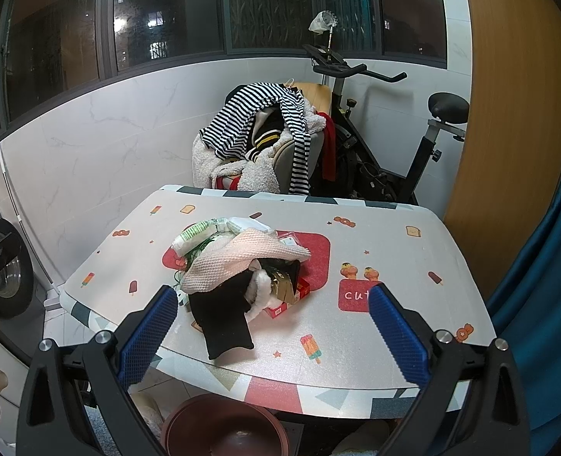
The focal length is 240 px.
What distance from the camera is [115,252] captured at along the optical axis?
0.530 m

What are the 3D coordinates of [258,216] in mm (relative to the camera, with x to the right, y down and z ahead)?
(-61, -31, 650)

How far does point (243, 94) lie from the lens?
965 mm

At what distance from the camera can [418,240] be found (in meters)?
0.528

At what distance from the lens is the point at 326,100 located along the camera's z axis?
994mm

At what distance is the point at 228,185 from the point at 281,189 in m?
0.261

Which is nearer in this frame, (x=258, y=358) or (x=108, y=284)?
(x=258, y=358)

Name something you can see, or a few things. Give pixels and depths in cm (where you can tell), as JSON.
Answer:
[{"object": "patterned table", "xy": [389, 252], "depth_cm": 50.5}, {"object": "black cloth", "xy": [223, 321], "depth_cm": 34.2}, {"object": "brown round bin", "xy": [227, 437]}, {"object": "small red box", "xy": [278, 310], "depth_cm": 39.0}, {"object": "pink waffle-weave cloth", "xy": [235, 262], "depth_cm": 31.4}]

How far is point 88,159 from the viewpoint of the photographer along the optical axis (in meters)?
0.884

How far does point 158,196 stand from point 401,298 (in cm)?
79.6

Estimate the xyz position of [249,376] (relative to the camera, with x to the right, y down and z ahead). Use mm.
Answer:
(-45, 224, 304)

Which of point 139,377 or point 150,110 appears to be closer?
point 139,377

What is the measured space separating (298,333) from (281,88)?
39.14 inches

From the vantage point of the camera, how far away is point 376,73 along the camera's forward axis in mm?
1089

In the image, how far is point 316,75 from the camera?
4.626ft

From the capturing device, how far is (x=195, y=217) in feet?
2.167

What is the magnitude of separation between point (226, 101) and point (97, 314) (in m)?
1.123

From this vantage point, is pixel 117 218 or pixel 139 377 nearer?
pixel 139 377
